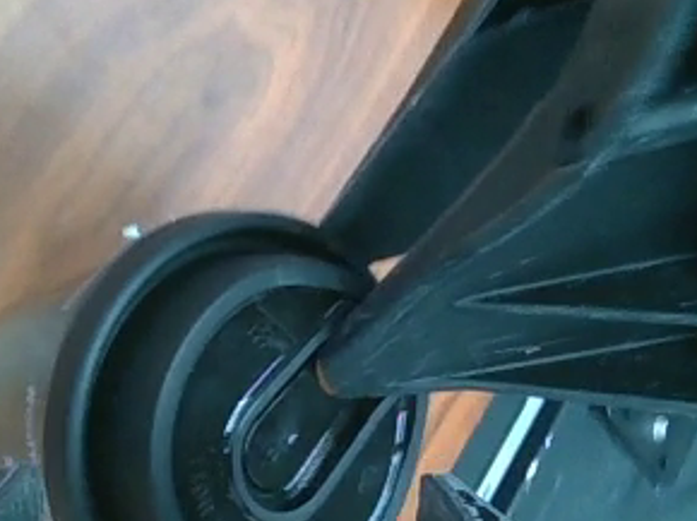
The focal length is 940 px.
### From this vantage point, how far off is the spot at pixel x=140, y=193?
Somewhere near 28.7 centimeters.

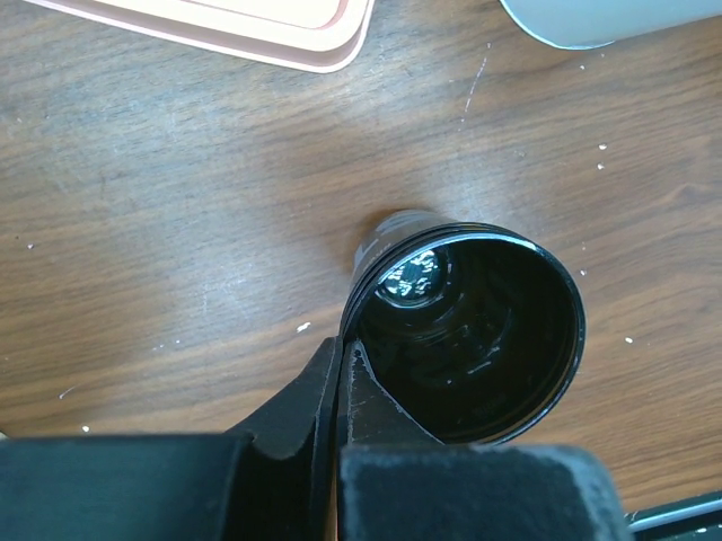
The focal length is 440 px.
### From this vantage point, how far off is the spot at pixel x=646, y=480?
Somewhere near 33.6 centimeters.

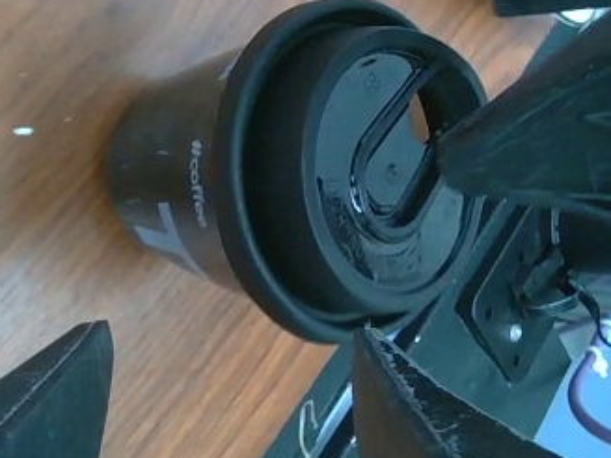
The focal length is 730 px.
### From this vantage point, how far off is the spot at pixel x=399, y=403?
Somewhere near 10.2 centimeters.

